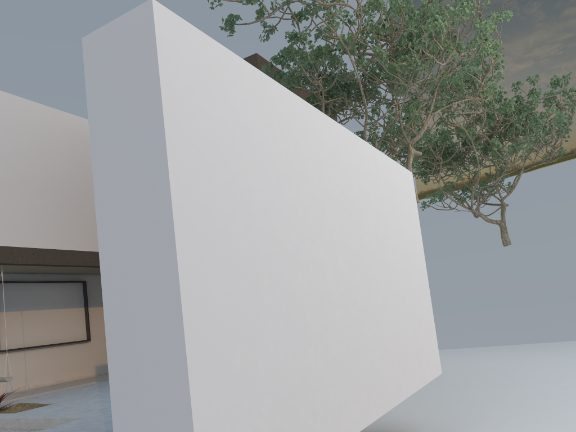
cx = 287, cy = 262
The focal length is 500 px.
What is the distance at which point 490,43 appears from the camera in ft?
26.8

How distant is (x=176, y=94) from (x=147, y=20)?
349mm

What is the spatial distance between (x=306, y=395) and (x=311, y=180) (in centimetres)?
144

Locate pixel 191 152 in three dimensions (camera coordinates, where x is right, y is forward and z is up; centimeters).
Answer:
(-45, 232, 52)

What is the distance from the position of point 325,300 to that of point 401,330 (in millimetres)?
1564

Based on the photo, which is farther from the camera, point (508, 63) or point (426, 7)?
point (508, 63)

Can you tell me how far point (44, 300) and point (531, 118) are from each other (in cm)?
1154

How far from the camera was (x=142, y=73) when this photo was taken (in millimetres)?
2268

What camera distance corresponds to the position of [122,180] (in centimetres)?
231

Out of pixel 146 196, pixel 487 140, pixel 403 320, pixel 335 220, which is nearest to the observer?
pixel 146 196

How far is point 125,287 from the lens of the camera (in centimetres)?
228

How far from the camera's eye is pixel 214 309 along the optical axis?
7.53ft

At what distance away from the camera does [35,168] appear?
33.1 feet

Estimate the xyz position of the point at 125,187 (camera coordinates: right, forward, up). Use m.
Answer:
(-0.75, 2.30, 0.35)

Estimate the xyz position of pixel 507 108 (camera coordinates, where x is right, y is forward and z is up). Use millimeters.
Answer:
(5268, 11940, 3719)

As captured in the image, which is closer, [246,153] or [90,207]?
[246,153]

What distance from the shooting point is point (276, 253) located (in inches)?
113

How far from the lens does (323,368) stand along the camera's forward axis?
315 centimetres

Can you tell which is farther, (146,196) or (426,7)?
(426,7)

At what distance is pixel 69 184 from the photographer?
35.3 feet

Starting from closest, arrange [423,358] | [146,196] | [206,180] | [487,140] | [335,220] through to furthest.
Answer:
[146,196] → [206,180] → [335,220] → [423,358] → [487,140]

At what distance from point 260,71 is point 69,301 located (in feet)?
28.5

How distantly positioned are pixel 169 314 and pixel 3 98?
975 centimetres
